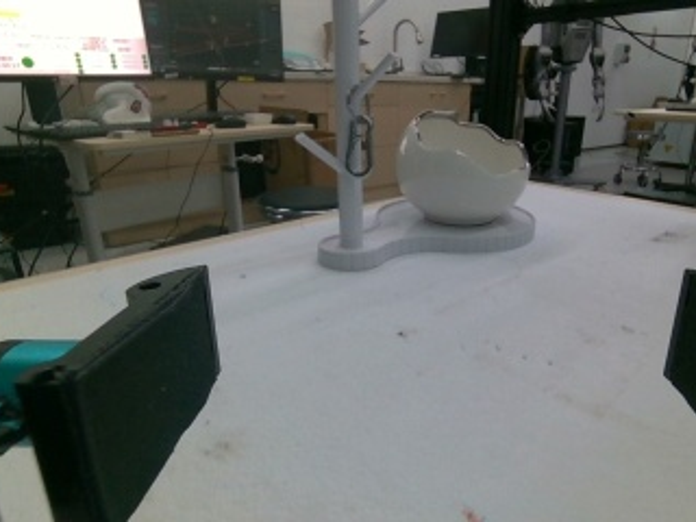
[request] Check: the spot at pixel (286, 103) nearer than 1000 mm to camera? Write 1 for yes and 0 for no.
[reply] 0
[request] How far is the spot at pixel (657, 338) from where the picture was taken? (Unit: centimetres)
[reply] About 27.9 cm.
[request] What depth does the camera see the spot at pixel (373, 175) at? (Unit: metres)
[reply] Approximately 3.050 m.
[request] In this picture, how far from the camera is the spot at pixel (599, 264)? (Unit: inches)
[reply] It's 15.7 in away.
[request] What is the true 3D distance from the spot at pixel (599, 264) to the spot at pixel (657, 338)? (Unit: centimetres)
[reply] Around 13.1 cm, point to point.
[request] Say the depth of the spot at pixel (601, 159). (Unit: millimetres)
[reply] Depth: 4475 mm.
